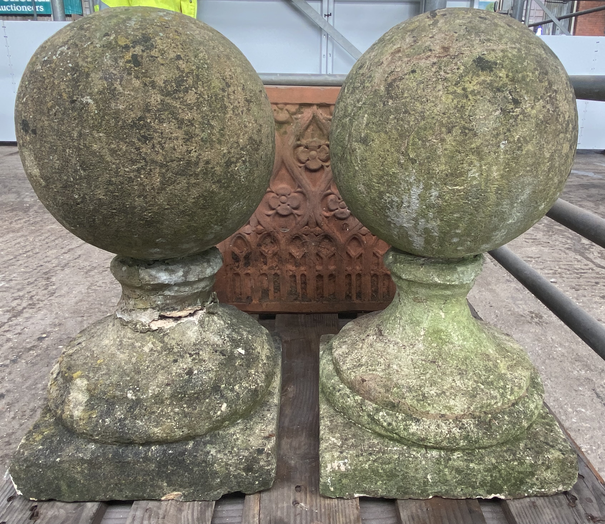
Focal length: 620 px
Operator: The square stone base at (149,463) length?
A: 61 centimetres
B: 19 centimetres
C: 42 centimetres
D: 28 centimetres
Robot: C
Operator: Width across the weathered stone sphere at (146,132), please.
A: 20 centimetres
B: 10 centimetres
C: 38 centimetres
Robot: C
